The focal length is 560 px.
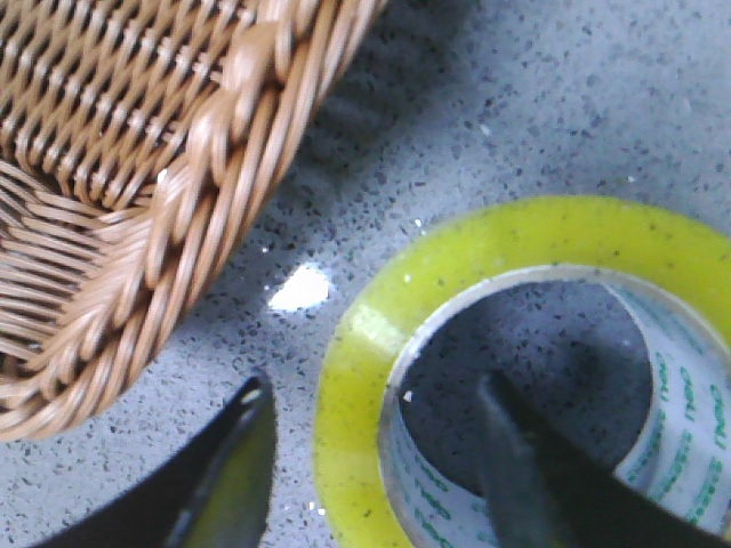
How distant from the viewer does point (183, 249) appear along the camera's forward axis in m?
0.11

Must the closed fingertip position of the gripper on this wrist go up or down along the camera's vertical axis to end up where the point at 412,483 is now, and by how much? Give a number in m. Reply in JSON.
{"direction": "down", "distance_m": 0.028}

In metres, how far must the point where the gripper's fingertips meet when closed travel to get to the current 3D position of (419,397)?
0.06

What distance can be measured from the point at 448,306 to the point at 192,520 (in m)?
0.07

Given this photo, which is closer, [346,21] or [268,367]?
[346,21]

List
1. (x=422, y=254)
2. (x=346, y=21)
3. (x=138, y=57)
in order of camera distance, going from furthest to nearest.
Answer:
1. (x=138, y=57)
2. (x=422, y=254)
3. (x=346, y=21)

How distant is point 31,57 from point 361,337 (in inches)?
5.01

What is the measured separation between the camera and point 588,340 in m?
0.17

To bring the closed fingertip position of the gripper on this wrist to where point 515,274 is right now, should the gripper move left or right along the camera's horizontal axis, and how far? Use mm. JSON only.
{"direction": "right", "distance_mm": 31}

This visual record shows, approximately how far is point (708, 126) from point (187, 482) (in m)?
0.16

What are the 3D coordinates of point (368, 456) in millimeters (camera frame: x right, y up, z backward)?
(0, -44, -127)

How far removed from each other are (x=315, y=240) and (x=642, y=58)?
0.355ft

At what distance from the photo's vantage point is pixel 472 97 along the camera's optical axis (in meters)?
0.17

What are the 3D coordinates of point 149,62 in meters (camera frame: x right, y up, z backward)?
(-0.063, 0.057, -0.162)

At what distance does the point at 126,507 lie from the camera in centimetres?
7.2

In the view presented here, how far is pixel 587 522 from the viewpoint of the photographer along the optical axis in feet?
0.22

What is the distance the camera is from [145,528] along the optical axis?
67 mm

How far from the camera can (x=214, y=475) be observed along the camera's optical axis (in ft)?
0.26

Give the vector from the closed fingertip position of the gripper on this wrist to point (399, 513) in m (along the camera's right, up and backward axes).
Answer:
(0.006, -0.027, -0.014)

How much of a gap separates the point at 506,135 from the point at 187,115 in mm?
93

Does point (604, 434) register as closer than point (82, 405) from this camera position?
No

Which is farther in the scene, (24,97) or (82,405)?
(24,97)

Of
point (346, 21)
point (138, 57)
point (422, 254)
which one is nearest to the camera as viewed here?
point (346, 21)

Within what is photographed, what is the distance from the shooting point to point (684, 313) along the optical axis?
121 mm

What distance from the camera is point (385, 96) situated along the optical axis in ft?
0.55

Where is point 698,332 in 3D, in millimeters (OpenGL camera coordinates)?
(71, -15, -122)
